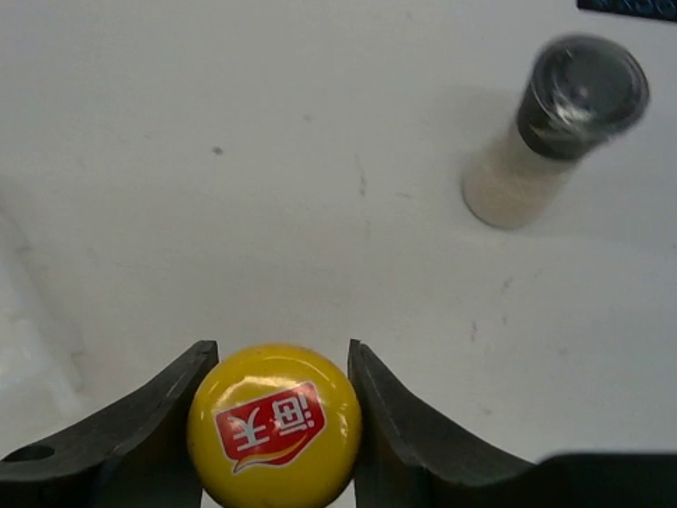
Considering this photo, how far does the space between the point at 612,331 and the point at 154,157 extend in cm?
35.6

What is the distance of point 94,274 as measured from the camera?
1.232 ft

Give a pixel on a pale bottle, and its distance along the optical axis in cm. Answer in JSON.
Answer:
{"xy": [553, 133], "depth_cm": 30.6}

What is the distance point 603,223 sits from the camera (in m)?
0.421

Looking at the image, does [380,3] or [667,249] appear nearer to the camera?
[667,249]

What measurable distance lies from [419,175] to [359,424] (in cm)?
33.7

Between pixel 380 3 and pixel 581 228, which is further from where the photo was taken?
pixel 380 3

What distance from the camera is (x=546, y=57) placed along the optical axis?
1.002ft

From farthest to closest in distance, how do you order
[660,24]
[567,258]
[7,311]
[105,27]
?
[660,24] > [105,27] > [567,258] > [7,311]

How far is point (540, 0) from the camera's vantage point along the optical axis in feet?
1.609

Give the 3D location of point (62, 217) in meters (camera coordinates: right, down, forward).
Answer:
(-0.201, -0.027, 0.388)

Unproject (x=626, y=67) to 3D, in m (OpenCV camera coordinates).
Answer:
(0.152, -0.098, 0.305)

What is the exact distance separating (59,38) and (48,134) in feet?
0.292

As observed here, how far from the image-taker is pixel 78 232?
1.264ft

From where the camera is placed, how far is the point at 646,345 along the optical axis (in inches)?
15.39

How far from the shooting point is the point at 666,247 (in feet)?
1.374

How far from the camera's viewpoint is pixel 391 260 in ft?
1.303

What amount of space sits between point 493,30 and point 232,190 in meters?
0.259
